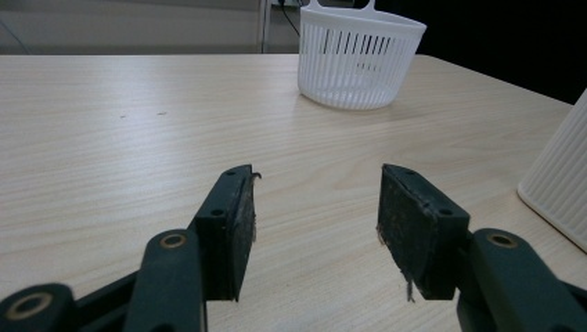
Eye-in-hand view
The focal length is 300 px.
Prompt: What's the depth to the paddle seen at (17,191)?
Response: I can't tell, because I don't see any paddle.

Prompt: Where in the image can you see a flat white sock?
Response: I don't see any flat white sock in this image.

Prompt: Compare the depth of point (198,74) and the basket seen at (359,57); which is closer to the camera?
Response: The basket seen at (359,57), it seems.

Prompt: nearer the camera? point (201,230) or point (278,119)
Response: Pretty sure it's point (201,230).

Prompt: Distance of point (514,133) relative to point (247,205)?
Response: ~38.5 cm

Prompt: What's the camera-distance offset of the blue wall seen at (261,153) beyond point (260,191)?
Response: I can't spot any blue wall.

